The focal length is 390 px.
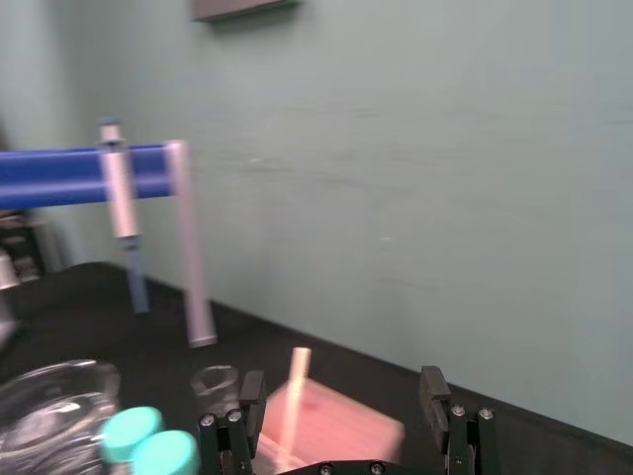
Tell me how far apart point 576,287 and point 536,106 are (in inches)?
11.27

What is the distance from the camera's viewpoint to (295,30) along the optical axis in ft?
2.397

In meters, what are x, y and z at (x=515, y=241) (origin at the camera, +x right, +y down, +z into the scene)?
(0.320, -0.003, 0.635)

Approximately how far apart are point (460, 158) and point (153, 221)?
3.035 ft

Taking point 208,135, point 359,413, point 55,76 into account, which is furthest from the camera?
point 55,76

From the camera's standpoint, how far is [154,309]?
0.648 m

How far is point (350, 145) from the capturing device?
74.3 cm

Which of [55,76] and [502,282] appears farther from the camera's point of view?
[55,76]

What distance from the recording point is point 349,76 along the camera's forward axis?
70.1 cm

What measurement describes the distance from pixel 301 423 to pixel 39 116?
1541mm

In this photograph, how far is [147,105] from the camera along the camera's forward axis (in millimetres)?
1024

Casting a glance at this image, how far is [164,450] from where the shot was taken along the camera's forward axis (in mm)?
230

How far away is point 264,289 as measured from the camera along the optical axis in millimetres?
1003

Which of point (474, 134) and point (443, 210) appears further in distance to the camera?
point (443, 210)

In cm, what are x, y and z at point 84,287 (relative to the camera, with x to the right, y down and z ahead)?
(-44.3, 8.2, 72.6)

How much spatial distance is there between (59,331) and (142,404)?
0.250 m

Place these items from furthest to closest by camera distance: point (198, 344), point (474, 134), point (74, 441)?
1. point (474, 134)
2. point (198, 344)
3. point (74, 441)

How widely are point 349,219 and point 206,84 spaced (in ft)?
1.514

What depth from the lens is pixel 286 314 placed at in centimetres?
98.8

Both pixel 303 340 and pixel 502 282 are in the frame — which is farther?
pixel 502 282

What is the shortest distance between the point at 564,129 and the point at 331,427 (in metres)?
0.517

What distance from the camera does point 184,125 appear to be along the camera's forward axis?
0.972 m

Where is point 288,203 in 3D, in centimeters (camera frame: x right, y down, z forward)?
(-7.1, -9.0, 86.9)
